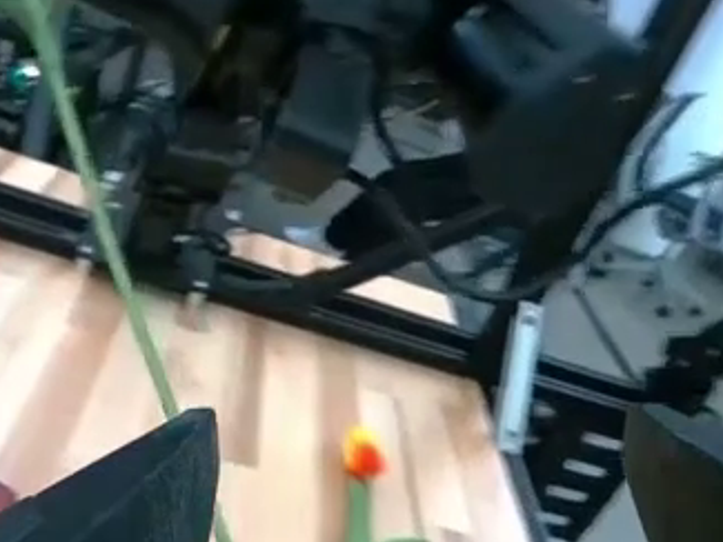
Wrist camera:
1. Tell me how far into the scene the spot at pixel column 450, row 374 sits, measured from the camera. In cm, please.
approx. 77.2 centimeters
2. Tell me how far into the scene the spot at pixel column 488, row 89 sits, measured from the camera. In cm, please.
approx. 27.1 centimeters
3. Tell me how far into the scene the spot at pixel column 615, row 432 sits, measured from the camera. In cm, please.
approx. 80.8 centimeters
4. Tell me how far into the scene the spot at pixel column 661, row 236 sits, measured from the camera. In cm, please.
approx. 418.7 centimeters
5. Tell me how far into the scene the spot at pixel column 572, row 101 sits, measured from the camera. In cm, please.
approx. 26.3 centimeters
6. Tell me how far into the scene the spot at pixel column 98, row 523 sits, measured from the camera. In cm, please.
approx. 6.8 centimeters
